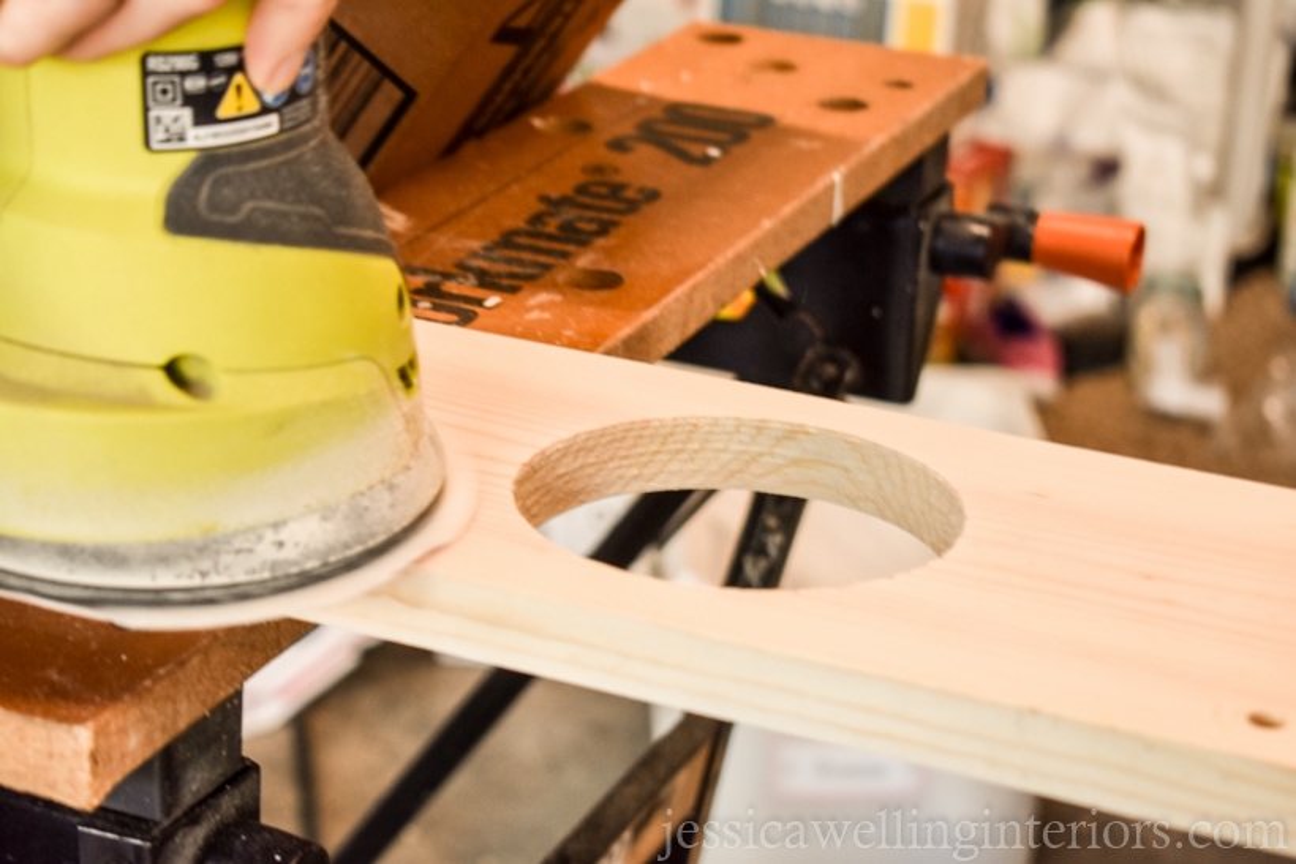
From end to end, how long is the cut edge of hole @ (742,471)?
A: 11 cm
B: 5 cm
A
What's the depth of the warning label sticker @ (218,101) in this frame?
A: 47 cm
B: 23 cm
C: 193 cm
D: 95 cm
A
what is distance between the cut edge of hole @ (742,471) and the warning label sticker @ (218,101)
A: 8 cm
B: 18 cm
C: 4 cm
D: 38 cm
B
Estimate the distance between the camera and the orange clamp knob @ (1091,247).
A: 114 cm
B: 72 cm
B
